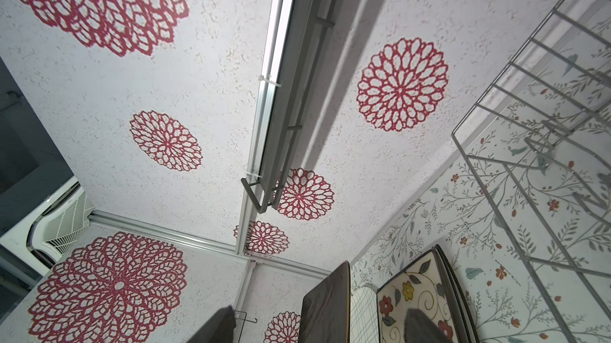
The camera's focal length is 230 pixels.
| the dish rack seen at (567,121) vertical offset from gripper line, end-effector frame (cm; use signs: + is down) | -3.4 |
| L/R offset from the gripper to the dish rack seen at (567,121) (cm; positive means right) | 33.2 |
